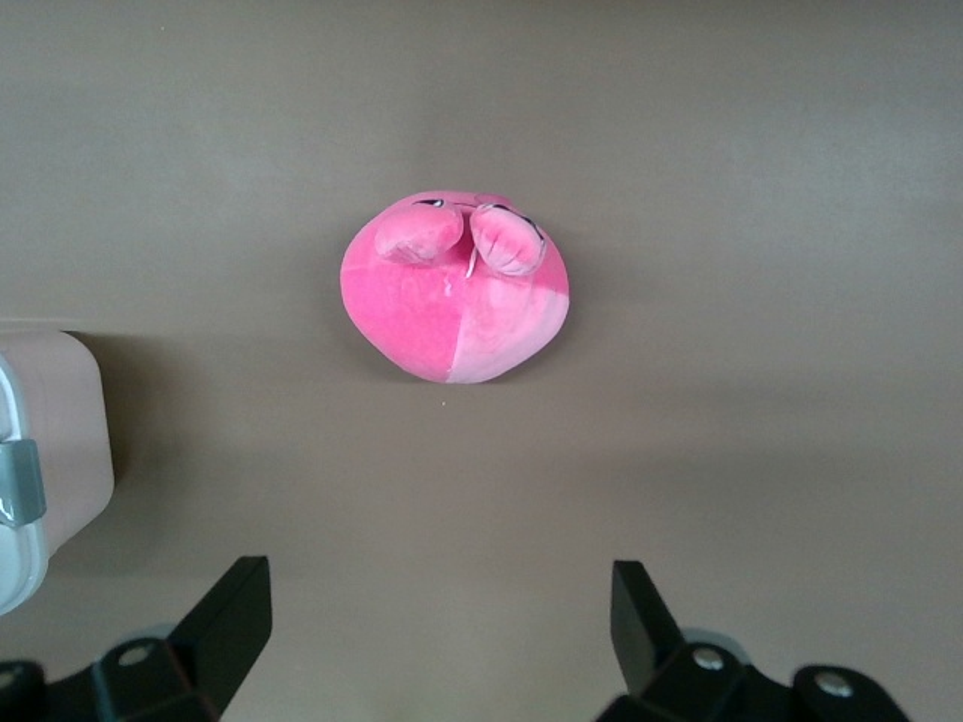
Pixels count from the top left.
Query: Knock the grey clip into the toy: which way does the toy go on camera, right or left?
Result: right
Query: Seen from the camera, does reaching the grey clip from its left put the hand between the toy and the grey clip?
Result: no
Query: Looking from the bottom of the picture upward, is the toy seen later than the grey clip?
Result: yes
